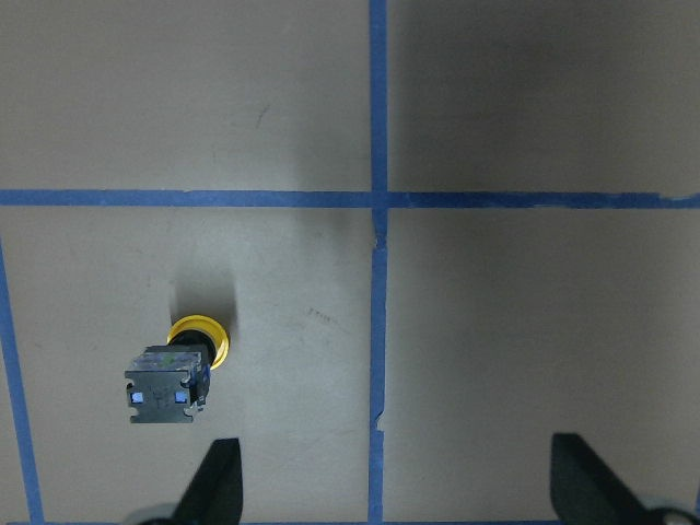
**Question:** How much distance separates the camera from the spot at (470,231) (cm)? Number only.
**Answer:** 31.4

**Question:** For this photo, is the spot at (482,459) or the spot at (31,179) closer to the camera?
**Answer:** spot at (31,179)

**Question:** Is the separation between the spot at (84,142) and the camera under 10 centimeters? (Y/N)
**Answer:** N

